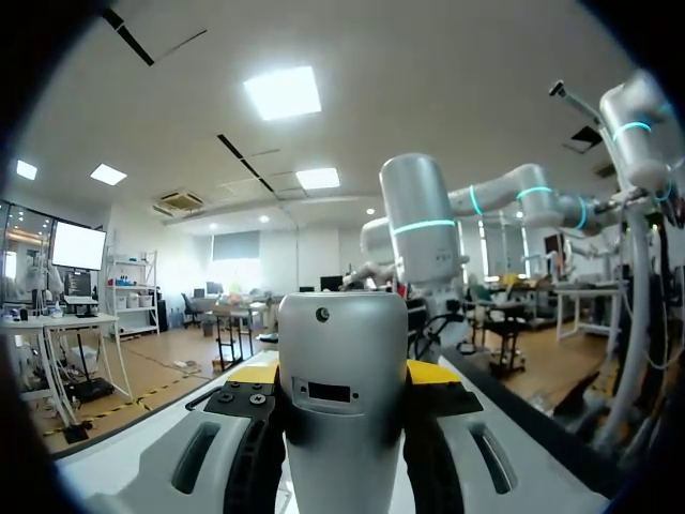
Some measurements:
Depth-wise, of point column 331, row 163 and point column 482, row 198, the nearer is point column 482, row 198.
Depth-wise, of point column 214, row 243 and point column 351, row 182, the nearer is point column 351, row 182.
Depth-wise, of point column 383, row 105 and point column 189, row 211, the nearer is point column 383, row 105.
The actual distance between point column 383, row 105 and point column 331, row 163 is close to 1.3 m.
In camera coordinates, point column 192, row 205 has a depth of 3.6 m.
The estimated distance from point column 192, row 205 to point column 214, row 243 is 1.5 m.
